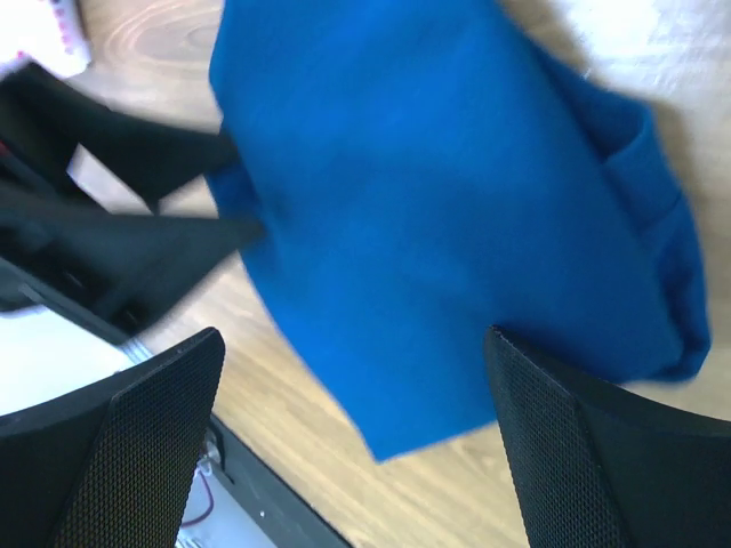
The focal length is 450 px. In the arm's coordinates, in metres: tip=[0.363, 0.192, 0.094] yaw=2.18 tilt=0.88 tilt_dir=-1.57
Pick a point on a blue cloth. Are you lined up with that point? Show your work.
Blue cloth: at (446, 187)
Spot straight below the gripper: (439, 289)
Gap right in the picture ≈ 0.001 m
Gap up in the picture ≈ 0.041 m
Picture right, in the arm's axes = (cos(yaw), sin(yaw)) = (cos(2.18), sin(2.18)) = (-0.572, 0.820)
Picture up, in the arm's axes = (-sin(yaw), cos(yaw)) = (-0.820, -0.572)
Move = gap right × picture right + gap up × picture up = 0.001 × (-0.572, 0.820) + 0.041 × (-0.820, -0.572) = (-0.034, -0.023) m
Goal = tip + move = (0.363, 0.192) + (-0.034, -0.023) = (0.329, 0.169) m
Length of the move = √((-0.034)² + (-0.023)²) = 0.041 m
Lined up (within 0.02 m)? 0.041 ≥ 0.02, so no
